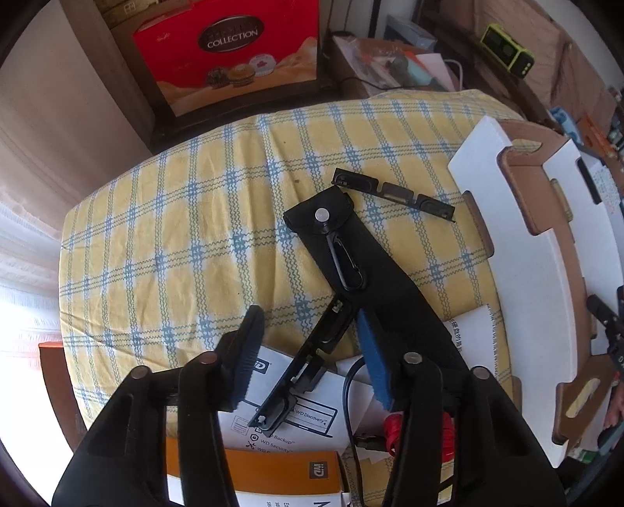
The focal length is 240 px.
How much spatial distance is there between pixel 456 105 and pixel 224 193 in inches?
9.23

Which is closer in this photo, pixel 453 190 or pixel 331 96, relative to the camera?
pixel 453 190

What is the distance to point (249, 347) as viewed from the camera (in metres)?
0.09

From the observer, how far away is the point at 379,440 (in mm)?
100

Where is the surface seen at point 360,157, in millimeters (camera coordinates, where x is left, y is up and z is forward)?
(-35, 68, 160)

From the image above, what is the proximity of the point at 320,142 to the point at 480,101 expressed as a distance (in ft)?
0.83

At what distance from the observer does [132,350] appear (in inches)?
4.69

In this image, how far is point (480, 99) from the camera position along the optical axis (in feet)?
0.75

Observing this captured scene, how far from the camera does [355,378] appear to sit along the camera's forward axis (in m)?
0.11

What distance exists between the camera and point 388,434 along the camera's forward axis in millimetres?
95

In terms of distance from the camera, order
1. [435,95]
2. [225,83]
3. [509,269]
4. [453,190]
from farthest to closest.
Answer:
1. [225,83]
2. [435,95]
3. [453,190]
4. [509,269]

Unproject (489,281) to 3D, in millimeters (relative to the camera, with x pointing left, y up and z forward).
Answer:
(-125, -20, 136)

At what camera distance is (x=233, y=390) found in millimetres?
68

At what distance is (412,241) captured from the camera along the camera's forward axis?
5.67 inches

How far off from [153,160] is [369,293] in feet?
0.63

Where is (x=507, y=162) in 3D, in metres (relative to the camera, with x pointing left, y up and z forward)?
(-0.118, 0.054, 0.101)

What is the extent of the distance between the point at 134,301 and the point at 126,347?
3.4 cm

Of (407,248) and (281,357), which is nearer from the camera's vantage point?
(281,357)

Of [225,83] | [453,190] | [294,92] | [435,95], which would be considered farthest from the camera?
[294,92]

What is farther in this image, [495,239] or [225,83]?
[225,83]

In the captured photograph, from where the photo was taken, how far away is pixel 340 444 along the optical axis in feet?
0.33

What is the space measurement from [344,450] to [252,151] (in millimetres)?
201

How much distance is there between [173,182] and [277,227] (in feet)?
0.29
